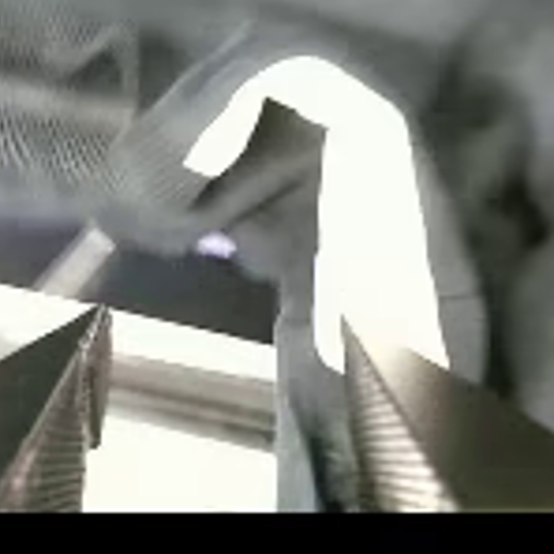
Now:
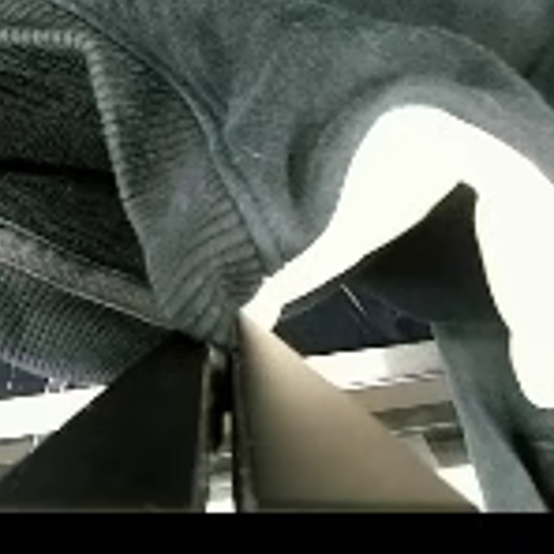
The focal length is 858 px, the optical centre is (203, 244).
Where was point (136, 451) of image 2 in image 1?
on the gripper
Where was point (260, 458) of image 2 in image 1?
on the gripper
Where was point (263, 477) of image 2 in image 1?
on the gripper
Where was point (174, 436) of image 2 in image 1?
on the gripper
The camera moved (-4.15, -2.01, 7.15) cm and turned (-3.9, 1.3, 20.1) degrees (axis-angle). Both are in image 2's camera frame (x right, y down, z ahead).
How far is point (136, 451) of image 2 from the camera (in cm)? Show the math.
Same point in image 1: it moves with the camera, so can't triangulate
Depth by eye ~ 11.1 cm
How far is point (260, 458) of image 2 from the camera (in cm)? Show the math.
Same point in image 1: it moves with the camera, so can't triangulate
Depth by eye ~ 10.5 cm
